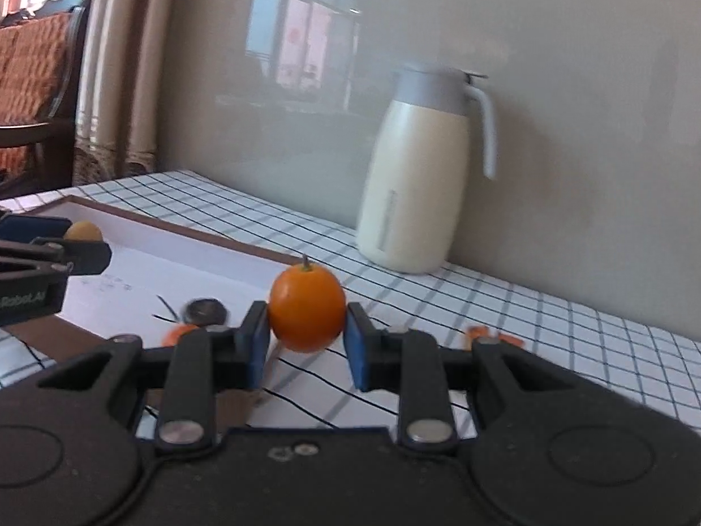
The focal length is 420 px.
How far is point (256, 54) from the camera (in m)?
0.759
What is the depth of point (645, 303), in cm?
47.3
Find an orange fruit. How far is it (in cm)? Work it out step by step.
Pixel: (306, 306)
Opposite edges: (282, 272), (330, 343)
Size in pixels = √((330 − 282)² + (343 − 272)²) = 86 px
Actual size ≈ 3.0 cm
Depth = focal length × actual size / size in pixels = 420 × 3.0 / 86 = 14.7 cm
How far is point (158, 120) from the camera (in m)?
0.925
